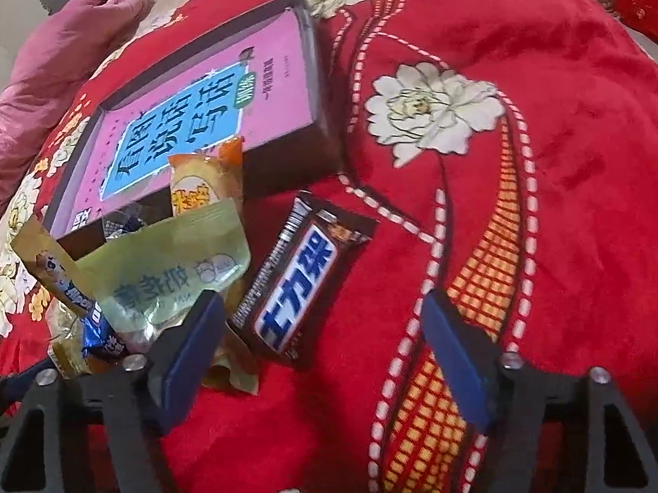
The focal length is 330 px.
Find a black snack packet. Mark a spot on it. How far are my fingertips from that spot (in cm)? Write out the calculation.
Where the fingertips would meet: at (327, 298), depth ≈ 12.9 cm
Black snack packet: at (278, 318), depth ≈ 13.4 cm
Ahead = object depth - fingertip depth = 13.4 - 12.9 = 0.5 cm
Right of the fingertips ≈ -2.0 cm
Down from the fingertips ≈ 1.1 cm
Total distance = √(ahead² + right² + down²) = √(0.5² + (-2.0)² + 1.1²) = 2.3 cm
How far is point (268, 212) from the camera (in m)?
0.18
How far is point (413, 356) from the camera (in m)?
0.12
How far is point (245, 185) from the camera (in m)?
0.19
